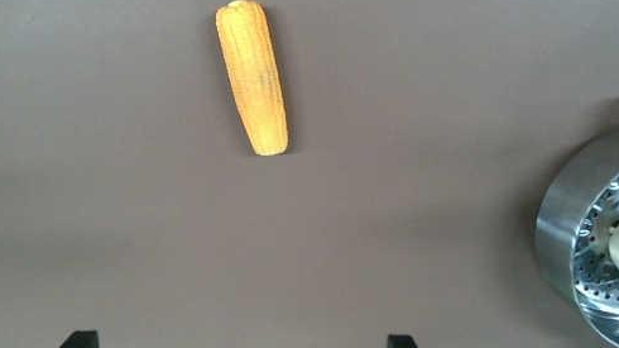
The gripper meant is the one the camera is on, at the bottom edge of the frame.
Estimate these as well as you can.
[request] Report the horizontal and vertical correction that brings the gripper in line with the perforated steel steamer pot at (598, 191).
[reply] The offset is 31.5 centimeters to the right and 0.3 centimeters up.
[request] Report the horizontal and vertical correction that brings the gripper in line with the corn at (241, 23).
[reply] The offset is 2.2 centimeters to the left and 16.1 centimeters up.
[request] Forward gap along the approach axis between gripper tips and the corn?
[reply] Something like 32.3 centimeters.
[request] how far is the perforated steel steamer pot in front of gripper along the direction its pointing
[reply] Close to 29.4 centimeters.
